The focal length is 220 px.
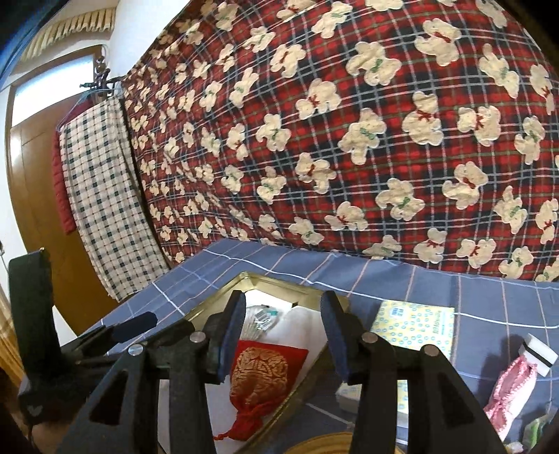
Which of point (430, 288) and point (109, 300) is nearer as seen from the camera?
point (430, 288)

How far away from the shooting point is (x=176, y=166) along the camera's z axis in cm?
59.8

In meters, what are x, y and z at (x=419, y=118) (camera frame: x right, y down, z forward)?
(0.181, -0.160, 0.205)

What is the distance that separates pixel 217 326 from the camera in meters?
0.08

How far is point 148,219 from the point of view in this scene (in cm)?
86.3

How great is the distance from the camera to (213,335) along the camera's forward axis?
7.8 cm

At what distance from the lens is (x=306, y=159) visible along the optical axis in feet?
1.10

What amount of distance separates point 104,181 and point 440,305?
3.890 feet

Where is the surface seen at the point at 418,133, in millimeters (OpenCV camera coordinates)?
(182, -142, 218)

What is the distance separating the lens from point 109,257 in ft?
2.58

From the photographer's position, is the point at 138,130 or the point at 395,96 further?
the point at 138,130

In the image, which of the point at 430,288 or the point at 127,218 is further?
the point at 127,218

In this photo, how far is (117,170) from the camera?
71.8cm

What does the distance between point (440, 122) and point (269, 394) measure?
0.37 m

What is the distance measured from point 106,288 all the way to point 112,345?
38.50 inches

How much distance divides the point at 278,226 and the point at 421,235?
0.29 meters

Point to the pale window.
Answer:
(52,91)

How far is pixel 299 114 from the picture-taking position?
29.8 centimetres
